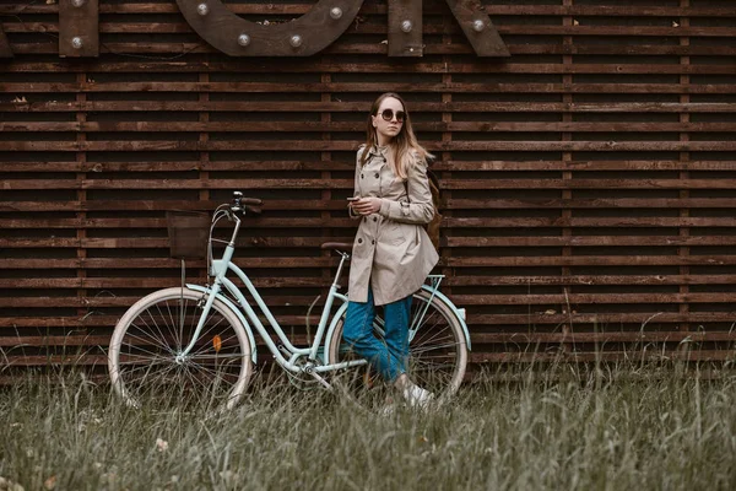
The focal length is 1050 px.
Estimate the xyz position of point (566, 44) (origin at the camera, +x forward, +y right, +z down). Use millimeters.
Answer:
(6793, 1283, -1299)

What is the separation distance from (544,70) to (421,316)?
5.84ft

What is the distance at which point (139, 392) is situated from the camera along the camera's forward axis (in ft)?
21.0

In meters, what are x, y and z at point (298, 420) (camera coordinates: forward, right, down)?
(4.77, -0.32, 0.79)

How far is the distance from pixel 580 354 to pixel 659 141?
4.85 feet

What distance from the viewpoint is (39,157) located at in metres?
6.70

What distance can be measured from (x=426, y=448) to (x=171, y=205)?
2863mm

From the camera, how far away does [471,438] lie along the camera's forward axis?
15.1 feet

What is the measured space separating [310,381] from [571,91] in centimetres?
253

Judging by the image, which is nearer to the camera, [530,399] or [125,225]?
[530,399]

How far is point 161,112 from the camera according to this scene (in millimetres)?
6723

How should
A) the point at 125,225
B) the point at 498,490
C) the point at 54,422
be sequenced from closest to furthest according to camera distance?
1. the point at 498,490
2. the point at 54,422
3. the point at 125,225

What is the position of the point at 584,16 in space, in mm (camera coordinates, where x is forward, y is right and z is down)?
(6859, 1416, -1496)

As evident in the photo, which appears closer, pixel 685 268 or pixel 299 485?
pixel 299 485

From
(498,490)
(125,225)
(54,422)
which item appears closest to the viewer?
(498,490)

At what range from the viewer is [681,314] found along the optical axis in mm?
6855

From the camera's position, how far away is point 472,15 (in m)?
6.65

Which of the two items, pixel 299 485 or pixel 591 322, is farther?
pixel 591 322

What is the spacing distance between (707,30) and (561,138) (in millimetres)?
1195

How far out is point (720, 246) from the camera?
6949 mm

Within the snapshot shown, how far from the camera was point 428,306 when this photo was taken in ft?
21.2

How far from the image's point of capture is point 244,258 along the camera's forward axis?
666cm

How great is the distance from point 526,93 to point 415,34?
2.71 feet
